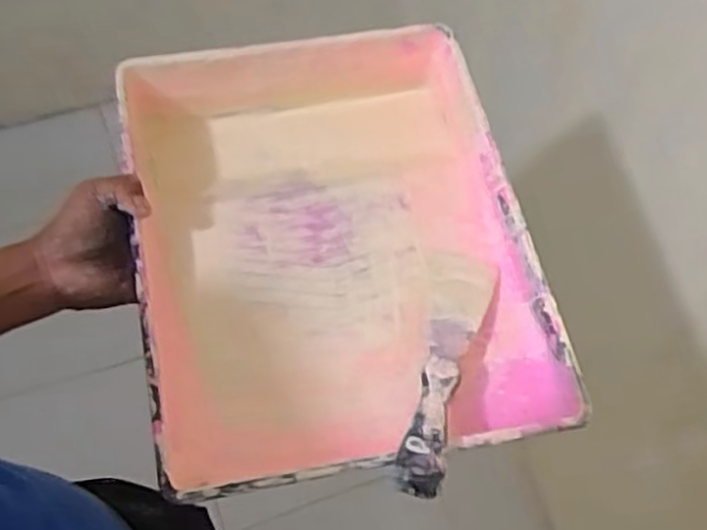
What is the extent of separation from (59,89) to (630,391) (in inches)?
55.18

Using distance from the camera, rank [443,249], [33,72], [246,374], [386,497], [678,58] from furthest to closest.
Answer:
[33,72]
[386,497]
[678,58]
[443,249]
[246,374]

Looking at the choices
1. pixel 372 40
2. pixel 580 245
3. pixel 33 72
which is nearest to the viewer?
pixel 372 40

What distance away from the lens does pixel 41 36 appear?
5.079 feet

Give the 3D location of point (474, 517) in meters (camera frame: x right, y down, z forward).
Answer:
(0.231, 0.481, 1.412)

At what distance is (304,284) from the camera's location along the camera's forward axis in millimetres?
554

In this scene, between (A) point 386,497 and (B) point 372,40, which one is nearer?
(B) point 372,40

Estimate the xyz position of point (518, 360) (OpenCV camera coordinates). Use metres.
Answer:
(0.118, 0.068, 0.529)

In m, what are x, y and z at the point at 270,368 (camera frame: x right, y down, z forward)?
(-0.058, 0.072, 0.517)

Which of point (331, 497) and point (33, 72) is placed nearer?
point (331, 497)

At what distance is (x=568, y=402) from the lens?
0.512 m

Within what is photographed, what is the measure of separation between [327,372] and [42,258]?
0.210 metres

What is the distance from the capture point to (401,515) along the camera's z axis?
1.431 m

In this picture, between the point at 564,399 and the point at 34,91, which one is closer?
the point at 564,399

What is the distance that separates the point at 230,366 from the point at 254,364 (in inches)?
0.67

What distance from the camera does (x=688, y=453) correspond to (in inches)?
35.76

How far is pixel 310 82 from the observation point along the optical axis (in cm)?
65.3

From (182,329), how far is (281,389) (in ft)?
0.280

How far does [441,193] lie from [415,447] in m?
0.234

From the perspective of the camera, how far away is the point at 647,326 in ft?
3.007

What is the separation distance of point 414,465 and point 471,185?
0.253 m

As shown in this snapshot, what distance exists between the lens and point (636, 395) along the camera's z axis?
3.177ft

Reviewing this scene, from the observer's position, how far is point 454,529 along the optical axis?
1417mm
